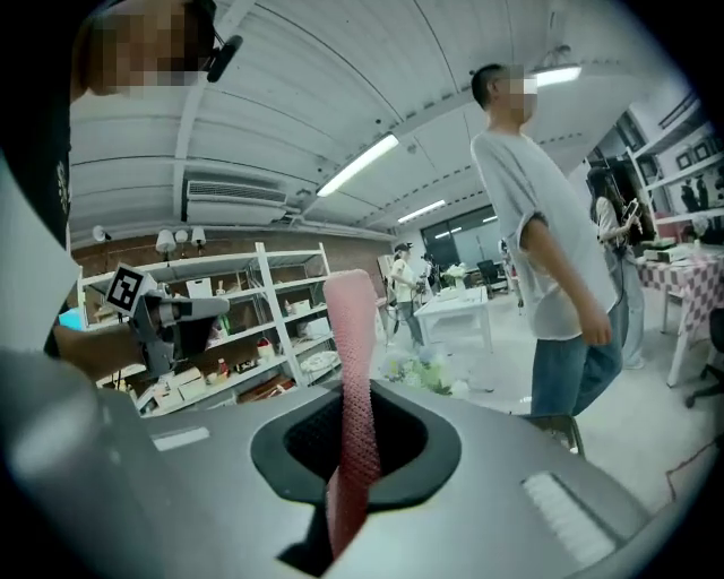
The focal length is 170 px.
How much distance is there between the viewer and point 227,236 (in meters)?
2.074

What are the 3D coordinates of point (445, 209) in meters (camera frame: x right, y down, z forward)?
(2.343, -2.363, 4.254)

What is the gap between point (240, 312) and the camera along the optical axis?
6.763 ft

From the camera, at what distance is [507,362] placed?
1.360m

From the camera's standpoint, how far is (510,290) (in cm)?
359.5

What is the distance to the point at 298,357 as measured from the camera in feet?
7.483

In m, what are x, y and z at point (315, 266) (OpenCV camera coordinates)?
(-0.900, -0.524, 3.193)

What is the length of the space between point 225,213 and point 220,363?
181.8 cm

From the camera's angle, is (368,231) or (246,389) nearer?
(246,389)

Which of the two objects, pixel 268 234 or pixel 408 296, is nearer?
pixel 408 296

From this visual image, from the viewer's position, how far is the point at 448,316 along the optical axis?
1222 millimetres

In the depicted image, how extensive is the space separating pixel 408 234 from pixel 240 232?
4402 mm

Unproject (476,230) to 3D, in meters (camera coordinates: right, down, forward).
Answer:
(3.082, -1.705, 3.930)

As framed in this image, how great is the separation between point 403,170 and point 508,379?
3184 mm

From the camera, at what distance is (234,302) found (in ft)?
6.609

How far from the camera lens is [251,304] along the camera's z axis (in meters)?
2.199

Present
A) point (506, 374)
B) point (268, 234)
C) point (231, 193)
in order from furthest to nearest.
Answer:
point (268, 234), point (231, 193), point (506, 374)

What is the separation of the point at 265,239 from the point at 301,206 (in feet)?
2.757

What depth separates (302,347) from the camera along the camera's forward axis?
2.085 meters

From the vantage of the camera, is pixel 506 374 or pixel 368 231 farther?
pixel 368 231

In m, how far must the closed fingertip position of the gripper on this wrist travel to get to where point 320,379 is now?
2.527

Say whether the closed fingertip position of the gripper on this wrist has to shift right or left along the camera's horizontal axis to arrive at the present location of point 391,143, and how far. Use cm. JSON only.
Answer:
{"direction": "right", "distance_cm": 31.6}

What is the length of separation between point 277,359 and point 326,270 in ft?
4.758

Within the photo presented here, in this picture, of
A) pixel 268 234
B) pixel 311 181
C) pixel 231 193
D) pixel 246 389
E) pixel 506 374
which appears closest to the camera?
pixel 506 374

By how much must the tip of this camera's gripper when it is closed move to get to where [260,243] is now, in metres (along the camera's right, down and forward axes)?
(-1.224, -0.661, 1.756)

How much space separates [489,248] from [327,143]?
4.405 meters

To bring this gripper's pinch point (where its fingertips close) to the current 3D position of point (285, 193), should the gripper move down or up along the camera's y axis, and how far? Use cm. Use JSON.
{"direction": "up", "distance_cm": 142.0}
